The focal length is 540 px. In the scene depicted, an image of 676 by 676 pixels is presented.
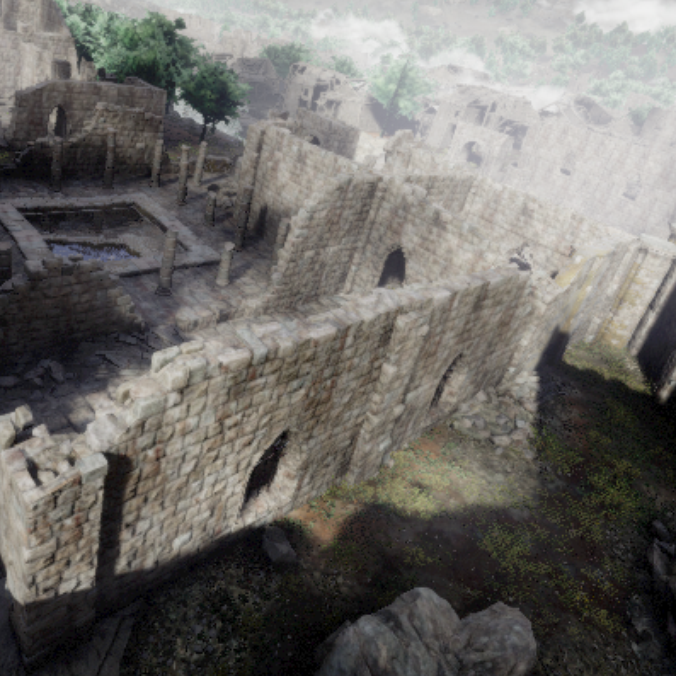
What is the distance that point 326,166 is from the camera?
97.2ft

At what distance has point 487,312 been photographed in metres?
19.7

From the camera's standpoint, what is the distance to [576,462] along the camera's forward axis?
21.4m

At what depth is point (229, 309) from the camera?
26.0m

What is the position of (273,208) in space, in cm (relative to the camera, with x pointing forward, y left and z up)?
(3331, 410, 825)

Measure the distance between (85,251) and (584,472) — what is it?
81.9ft

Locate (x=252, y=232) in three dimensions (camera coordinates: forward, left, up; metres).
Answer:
(34.97, 5.64, 7.07)

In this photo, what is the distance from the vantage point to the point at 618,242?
26976 millimetres

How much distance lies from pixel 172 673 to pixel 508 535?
9.99m

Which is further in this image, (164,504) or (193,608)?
(193,608)

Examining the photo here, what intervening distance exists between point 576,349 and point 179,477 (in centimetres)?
2472

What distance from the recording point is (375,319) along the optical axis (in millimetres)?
14233

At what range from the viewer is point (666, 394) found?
26753 mm

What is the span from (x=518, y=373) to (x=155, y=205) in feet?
77.3

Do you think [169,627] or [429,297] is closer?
[169,627]

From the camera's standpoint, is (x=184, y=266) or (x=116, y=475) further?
(x=184, y=266)

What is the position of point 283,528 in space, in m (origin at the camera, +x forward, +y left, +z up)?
(16.39, 1.61, -5.35)

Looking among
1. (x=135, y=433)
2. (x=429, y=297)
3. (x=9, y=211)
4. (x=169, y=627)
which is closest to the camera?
(x=135, y=433)

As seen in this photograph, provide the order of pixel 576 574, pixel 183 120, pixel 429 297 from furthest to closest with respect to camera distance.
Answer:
pixel 183 120
pixel 576 574
pixel 429 297

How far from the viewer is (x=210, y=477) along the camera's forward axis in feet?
42.2

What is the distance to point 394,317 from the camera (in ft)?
49.4

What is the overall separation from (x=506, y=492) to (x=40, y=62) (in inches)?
2345

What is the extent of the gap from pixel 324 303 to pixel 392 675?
19016 millimetres
